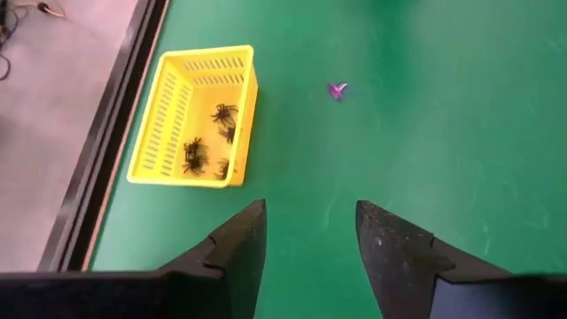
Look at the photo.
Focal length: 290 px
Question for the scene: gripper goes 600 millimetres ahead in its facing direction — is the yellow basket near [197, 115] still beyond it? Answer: No
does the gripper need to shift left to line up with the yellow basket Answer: Yes
